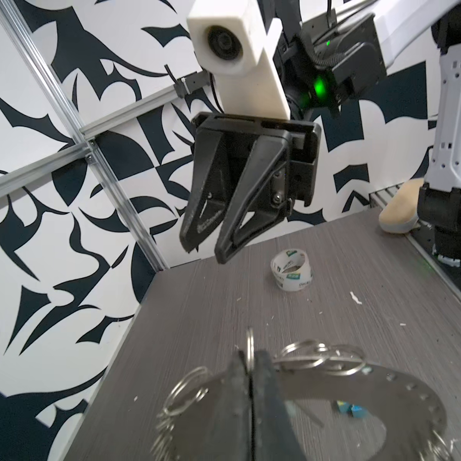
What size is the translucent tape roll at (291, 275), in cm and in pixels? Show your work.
True span ≈ 9.6 cm
Edges: (285, 249), (298, 290)
Span in pixels = √((298 - 285)² + (290 - 249)²) = 43 px
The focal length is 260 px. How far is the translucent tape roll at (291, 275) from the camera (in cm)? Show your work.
Depth = focal length × true span / span in pixels = 260 × 9.6 / 43 = 58.0 cm
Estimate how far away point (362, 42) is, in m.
0.250
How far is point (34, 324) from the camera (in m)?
0.499
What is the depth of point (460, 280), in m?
0.441
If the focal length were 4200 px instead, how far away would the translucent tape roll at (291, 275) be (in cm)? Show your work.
Depth = focal length × true span / span in pixels = 4200 × 9.6 / 43 = 937.7 cm
